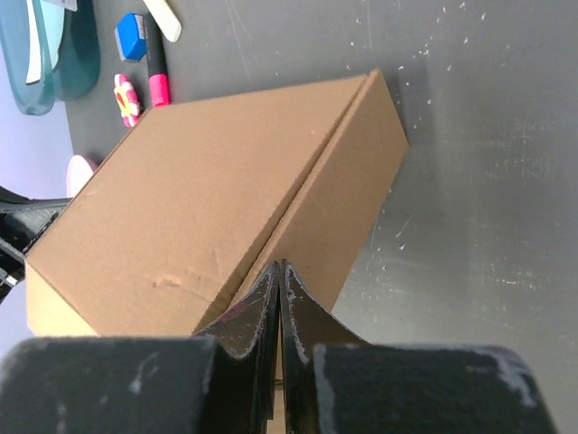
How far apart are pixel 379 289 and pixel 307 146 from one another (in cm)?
13.8

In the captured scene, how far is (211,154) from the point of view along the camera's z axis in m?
0.219

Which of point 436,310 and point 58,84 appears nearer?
point 436,310

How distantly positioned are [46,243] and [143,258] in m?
0.135

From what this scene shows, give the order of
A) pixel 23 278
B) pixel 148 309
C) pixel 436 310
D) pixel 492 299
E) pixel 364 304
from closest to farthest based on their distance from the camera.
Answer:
pixel 148 309 → pixel 492 299 → pixel 436 310 → pixel 364 304 → pixel 23 278

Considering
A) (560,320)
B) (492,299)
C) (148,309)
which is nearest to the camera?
(148,309)

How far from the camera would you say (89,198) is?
28.0 cm

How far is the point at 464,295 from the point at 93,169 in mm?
583

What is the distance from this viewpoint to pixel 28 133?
696mm

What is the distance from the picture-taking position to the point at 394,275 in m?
0.254

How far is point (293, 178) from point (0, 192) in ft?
1.140

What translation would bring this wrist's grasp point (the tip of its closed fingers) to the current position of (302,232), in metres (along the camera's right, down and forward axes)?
(0.010, -0.014, 0.014)

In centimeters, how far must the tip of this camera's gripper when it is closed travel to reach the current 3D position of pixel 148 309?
6.3

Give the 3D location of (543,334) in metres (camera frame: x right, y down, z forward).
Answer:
(0.142, 0.064, 0.195)

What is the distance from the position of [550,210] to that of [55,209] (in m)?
0.391

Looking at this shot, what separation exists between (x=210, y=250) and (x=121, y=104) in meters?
0.408

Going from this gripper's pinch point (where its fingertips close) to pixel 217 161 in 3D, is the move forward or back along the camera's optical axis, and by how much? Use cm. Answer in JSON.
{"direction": "forward", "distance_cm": 6.2}

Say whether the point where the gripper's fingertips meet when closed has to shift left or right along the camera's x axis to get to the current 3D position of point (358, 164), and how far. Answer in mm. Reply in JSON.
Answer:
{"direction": "right", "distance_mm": 41}

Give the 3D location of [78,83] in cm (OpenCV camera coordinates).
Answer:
(-33.2, -21.4, 55.1)

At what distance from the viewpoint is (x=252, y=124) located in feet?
0.708

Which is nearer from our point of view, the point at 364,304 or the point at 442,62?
the point at 442,62

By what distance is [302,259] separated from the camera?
166 millimetres

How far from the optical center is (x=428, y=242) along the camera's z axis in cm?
23.2

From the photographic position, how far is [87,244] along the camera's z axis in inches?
9.07

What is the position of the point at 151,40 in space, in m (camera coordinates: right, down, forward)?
(-0.160, -0.208, 0.406)

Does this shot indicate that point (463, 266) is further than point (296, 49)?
No

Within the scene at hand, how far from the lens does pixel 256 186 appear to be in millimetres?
176
